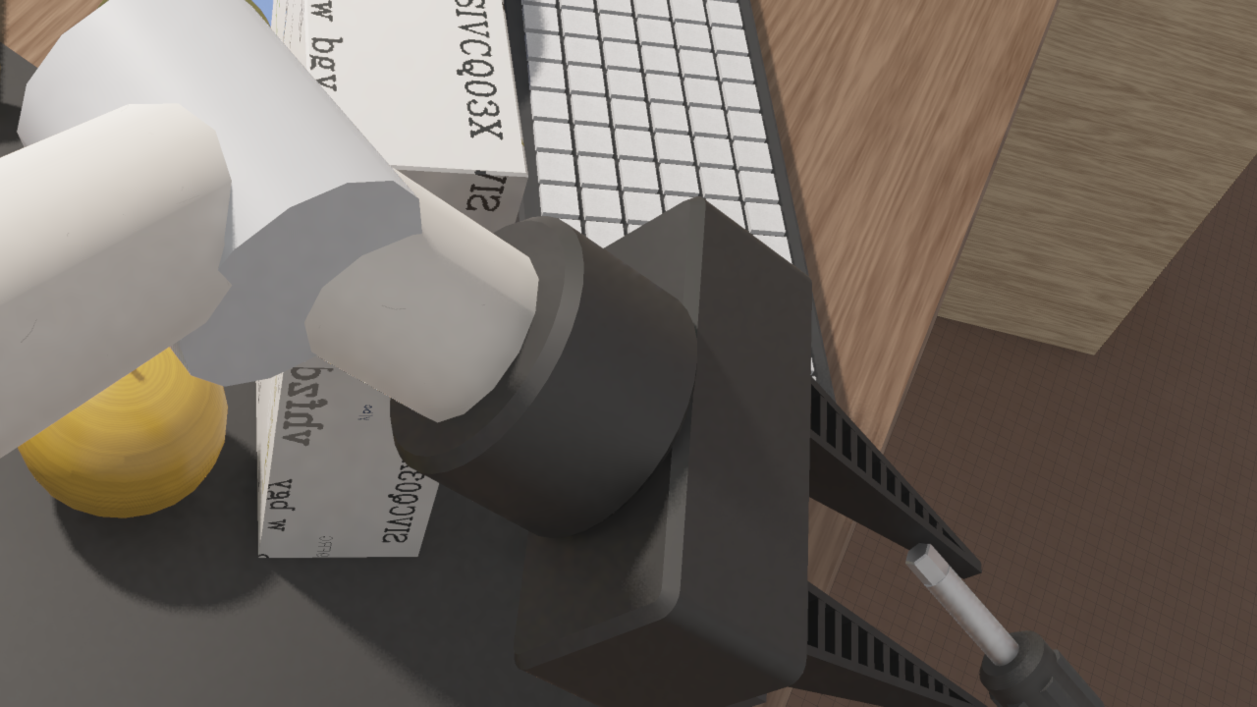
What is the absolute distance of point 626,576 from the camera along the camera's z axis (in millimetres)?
366

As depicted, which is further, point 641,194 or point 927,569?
point 641,194

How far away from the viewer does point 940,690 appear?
1.493ft

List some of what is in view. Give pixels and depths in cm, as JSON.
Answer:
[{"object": "screwdriver", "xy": [1008, 656], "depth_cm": 49.1}]

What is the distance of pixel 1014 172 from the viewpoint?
165.1 centimetres

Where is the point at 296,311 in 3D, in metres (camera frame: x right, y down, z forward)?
(-0.069, -0.009, 0.335)

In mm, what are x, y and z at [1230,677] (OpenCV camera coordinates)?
(615, 330, 1646)

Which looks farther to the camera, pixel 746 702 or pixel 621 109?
pixel 621 109

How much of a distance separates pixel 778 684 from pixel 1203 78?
130.5 cm

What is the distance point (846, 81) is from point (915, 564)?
1.312 feet

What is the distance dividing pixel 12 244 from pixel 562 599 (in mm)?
165

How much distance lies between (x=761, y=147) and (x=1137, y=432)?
119.2cm

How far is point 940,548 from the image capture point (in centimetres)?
48.7

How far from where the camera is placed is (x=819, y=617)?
416 millimetres

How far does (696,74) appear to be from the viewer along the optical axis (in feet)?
2.528

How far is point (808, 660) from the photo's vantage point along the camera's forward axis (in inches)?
16.14

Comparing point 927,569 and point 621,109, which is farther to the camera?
point 621,109

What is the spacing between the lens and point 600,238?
69.4 cm
